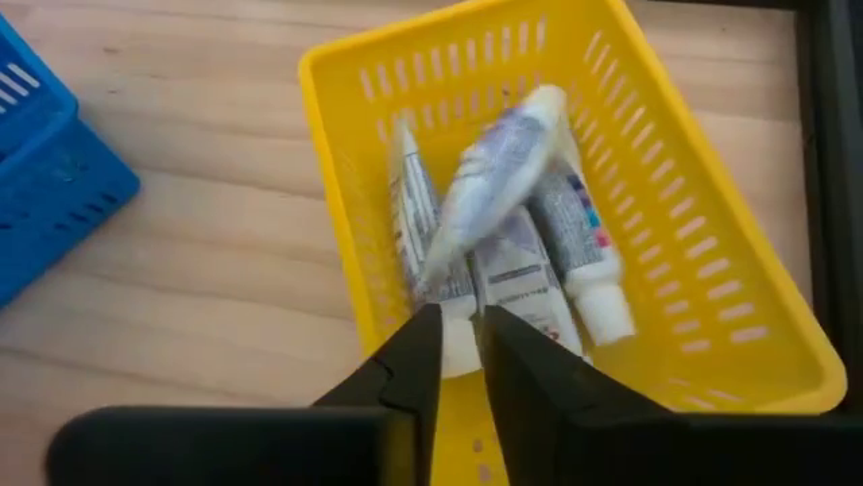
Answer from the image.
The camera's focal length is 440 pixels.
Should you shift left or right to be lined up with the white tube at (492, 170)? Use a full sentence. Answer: To center on the white tube at (492, 170), the arm must translate right.
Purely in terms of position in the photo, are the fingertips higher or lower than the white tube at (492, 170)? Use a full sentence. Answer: In the photo, the fingertips appear lower than the white tube at (492, 170).
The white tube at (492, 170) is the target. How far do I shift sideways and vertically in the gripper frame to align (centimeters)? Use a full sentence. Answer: The sideways and vertical offset from the gripper's axis to the white tube at (492, 170) is 1.3cm right and 2.5cm up.
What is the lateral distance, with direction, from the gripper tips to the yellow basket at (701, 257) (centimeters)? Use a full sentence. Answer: Taken left-right from the claw, the yellow basket at (701, 257) is located 7.8cm right.
